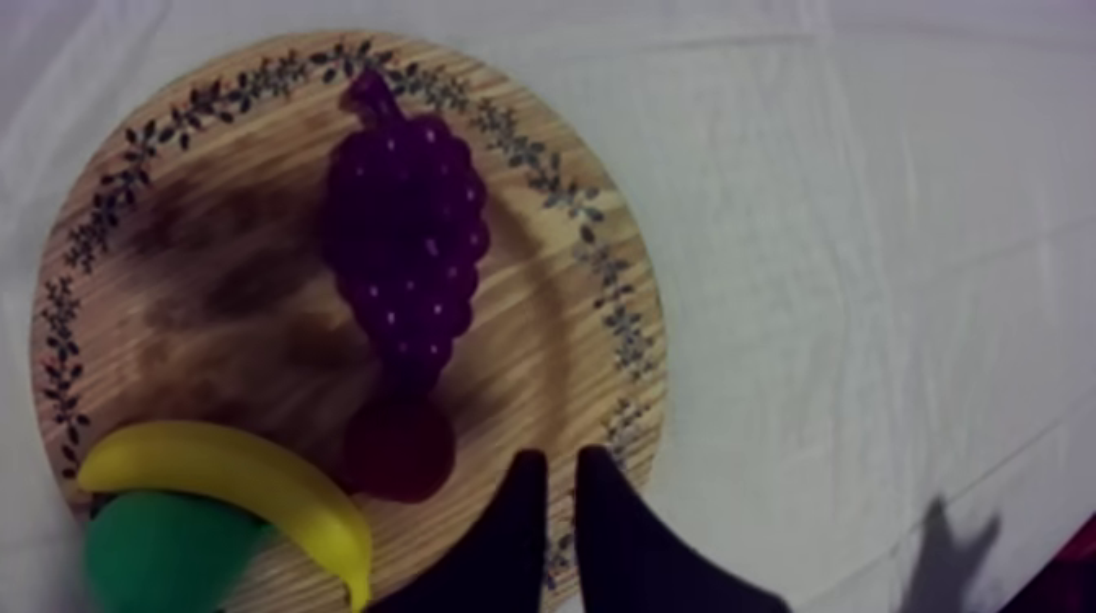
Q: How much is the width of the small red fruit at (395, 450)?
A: A gripper closing on the small red fruit at (395, 450) needs an opening of about 55 mm.
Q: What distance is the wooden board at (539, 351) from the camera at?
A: The wooden board at (539, 351) is at a depth of 304 mm.
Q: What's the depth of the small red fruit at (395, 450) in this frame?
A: Along the camera's viewing axis, the small red fruit at (395, 450) is 285 mm out.
